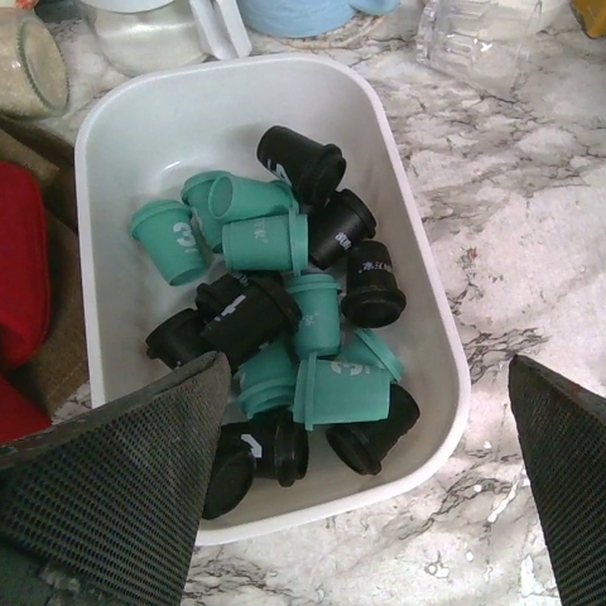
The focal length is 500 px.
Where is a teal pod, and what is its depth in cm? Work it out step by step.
Location: (163, 230)
Opposite edges: (154, 201), (179, 284)
Span in pixels = sqrt((179 - 154)^2 + (284 - 201)^2) = 87 px
Physical span: about 4.8 cm
Distance from the camera = focal length * physical span / span in pixels = 500 * 4.8 / 87 = 27.6 cm
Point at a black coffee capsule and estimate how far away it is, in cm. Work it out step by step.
Location: (362, 445)
Opposite edges: (341, 458), (417, 407)
Span in pixels = sqrt((417 - 341)^2 + (458 - 407)^2) = 92 px
Physical span: about 4.6 cm
Distance from the camera = focal length * physical span / span in pixels = 500 * 4.6 / 92 = 25.0 cm
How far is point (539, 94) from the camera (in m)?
0.37
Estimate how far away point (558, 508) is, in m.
0.11
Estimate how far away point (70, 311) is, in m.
0.28
